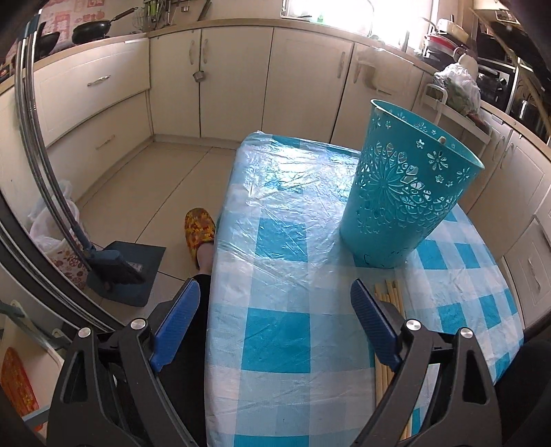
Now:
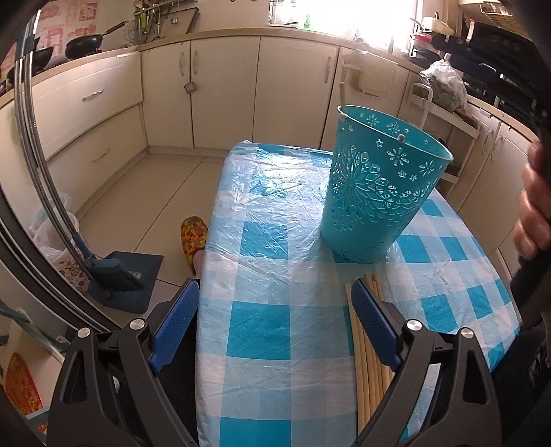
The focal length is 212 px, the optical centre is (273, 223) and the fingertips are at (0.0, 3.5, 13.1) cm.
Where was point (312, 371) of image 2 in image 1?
[332, 384]
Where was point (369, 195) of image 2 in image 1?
[402, 199]
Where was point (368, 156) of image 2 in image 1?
[406, 157]
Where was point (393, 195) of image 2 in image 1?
[427, 200]
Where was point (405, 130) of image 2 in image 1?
[433, 132]
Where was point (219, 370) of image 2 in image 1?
[233, 385]
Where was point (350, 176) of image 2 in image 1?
[383, 177]
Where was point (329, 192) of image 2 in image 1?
[354, 191]
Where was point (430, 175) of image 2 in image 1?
[465, 182]
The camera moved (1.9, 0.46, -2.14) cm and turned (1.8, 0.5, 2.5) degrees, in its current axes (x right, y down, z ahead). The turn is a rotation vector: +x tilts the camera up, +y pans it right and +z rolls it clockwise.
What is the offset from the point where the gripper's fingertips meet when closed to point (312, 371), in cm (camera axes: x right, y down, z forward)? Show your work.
In image 1: (332, 384)
Lens distortion: too large to triangulate
Estimated depth ≈ 14.8 cm
Right of the camera ≈ 3.4 cm
Down from the camera ≈ 12.7 cm
From the fingertips = (right, down, depth) - fingertips = (3.4, 12.7, 14.8) - (0.0, 3.5, 13.1) = (3.4, 9.2, 1.7) cm
Would the fingertips close on that exact spot? no
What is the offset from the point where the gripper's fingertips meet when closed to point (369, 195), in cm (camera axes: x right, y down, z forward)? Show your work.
In image 1: (402, 199)
Lens distortion: too large to triangulate
Estimated depth ≈ 17.7 cm
Right of the camera ≈ 8.7 cm
Down from the camera ≈ -2.5 cm
From the fingertips = (right, down, depth) - fingertips = (8.7, -2.5, 17.7) - (0.0, 3.5, 13.1) = (8.7, -6.0, 4.6) cm
Would the fingertips close on that exact spot? no
